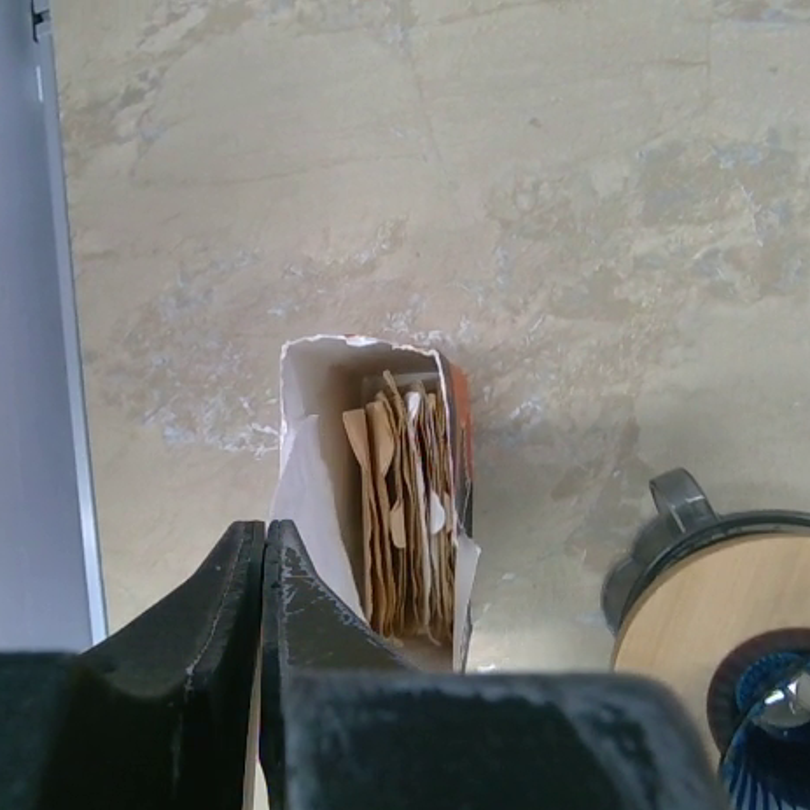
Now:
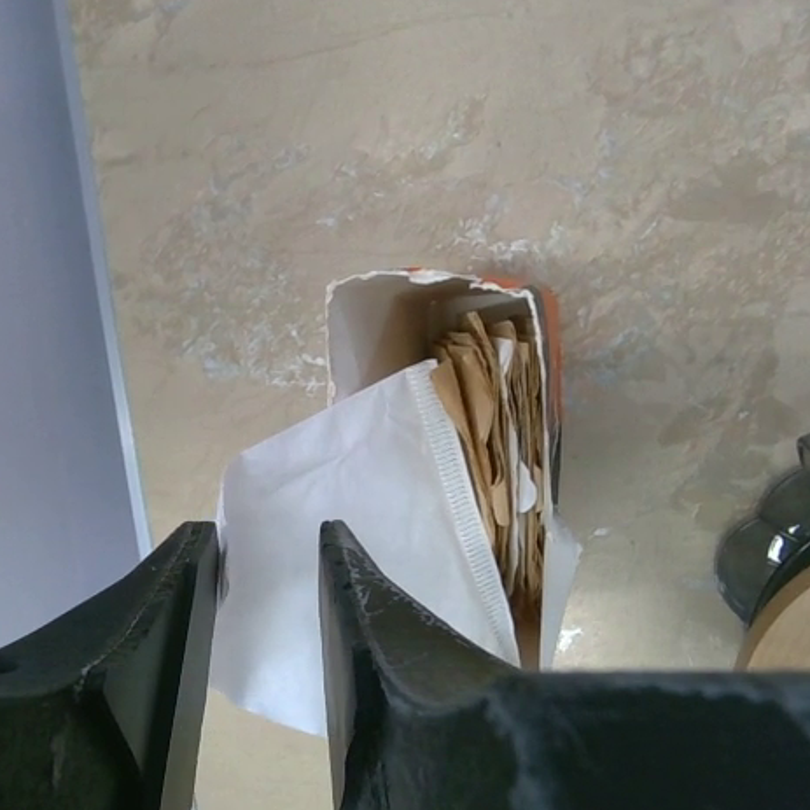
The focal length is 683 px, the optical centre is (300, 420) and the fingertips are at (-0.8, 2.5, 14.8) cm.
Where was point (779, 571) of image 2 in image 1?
[633, 590]
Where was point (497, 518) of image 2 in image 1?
[395, 541]
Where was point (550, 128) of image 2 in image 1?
[457, 244]
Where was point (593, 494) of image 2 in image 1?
[501, 543]
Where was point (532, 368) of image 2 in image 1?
[439, 412]
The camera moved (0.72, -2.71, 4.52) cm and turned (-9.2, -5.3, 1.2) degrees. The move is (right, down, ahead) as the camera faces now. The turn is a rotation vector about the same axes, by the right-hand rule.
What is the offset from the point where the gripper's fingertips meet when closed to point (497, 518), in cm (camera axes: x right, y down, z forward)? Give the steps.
Match in image 1: (395, 541)
Lens distortion: small
With the camera's turn undone = (395, 541) rotated by (9.2, 5.3, -1.2) degrees = (460, 428)
Disparity in y = 428 - 518 = -90 px
Pixels from centre = 428 - 420 = 8 px
Depth = (focal length * move down - pixels from centre * move ahead) / disparity = (683 * (-2.71) - 8 * 4.52) / (-90) = (-1850.93 - 36.16) / (-90) = -1887.09 / (-90) = 21.0 cm
Right of the camera = (x - centre x) * depth / focal length = (497 - 300) * 21.0 / 683 = 6.1 cm
Down from the camera = (y - centre y) * depth / focal length = (518 - 420) * 21.0 / 683 = 3.0 cm
From the fingertips = (right, down, depth) - fingertips = (6.1, 3.0, 21.0) - (-0.8, 2.5, 14.8) = (6.9, 0.5, 6.2) cm
If I closed now, would that point be between the fingertips? no
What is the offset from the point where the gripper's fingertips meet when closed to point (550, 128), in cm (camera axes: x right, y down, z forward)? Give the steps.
Match in image 1: (457, 244)
Lens distortion: small
With the camera's turn undone = (457, 244) rotated by (9.2, 5.3, -1.2) degrees = (531, 110)
Disparity in x = 531 - 550 = -19 px
Pixels from centre = 531 - 300 = 231 px
Depth = (focal length * move right - pixels from centre * move ahead) / disparity = (683 * 0.72 - 231 * 4.52) / (-19) = (491.76 - 1044.12) / (-19) = -552.36 / (-19) = 29.1 cm
Right of the camera = (x - centre x) * depth / focal length = (550 - 300) * 29.1 / 683 = 10.7 cm
Down from the camera = (y - centre y) * depth / focal length = (128 - 420) * 29.1 / 683 = -12.4 cm
From the fingertips = (right, down, depth) - fingertips = (10.7, -12.4, 29.1) - (-0.8, 2.5, 14.8) = (11.5, -14.9, 14.3) cm
If I closed now, would that point be between the fingertips? no
